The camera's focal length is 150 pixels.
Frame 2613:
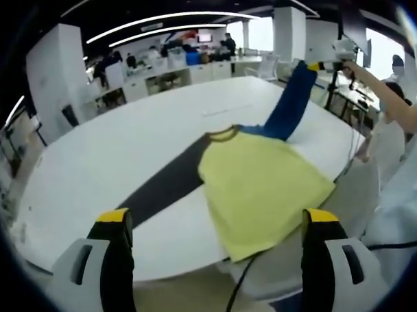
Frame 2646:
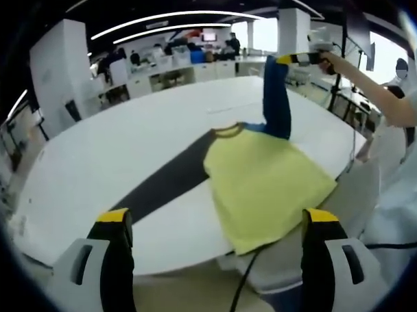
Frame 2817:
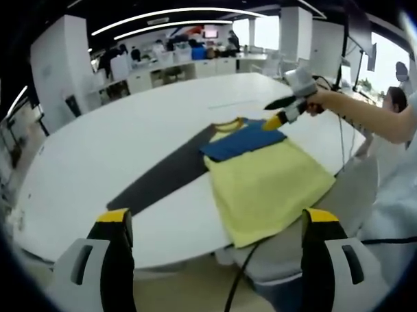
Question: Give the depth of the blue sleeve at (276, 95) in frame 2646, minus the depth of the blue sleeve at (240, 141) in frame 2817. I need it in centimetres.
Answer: -9.2

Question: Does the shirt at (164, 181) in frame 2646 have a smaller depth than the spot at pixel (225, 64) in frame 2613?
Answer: Yes.

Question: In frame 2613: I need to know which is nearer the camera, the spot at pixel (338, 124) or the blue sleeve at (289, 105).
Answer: blue sleeve at (289, 105)

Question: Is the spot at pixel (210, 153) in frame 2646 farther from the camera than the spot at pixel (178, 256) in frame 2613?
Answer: Yes.

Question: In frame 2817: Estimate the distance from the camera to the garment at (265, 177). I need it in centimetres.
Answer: 37.4

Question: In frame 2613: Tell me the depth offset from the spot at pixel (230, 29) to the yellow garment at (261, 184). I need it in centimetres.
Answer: -494.4

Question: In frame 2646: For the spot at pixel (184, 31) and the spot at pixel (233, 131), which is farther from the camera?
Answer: spot at pixel (184, 31)

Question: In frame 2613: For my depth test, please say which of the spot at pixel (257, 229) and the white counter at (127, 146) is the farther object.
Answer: white counter at (127, 146)

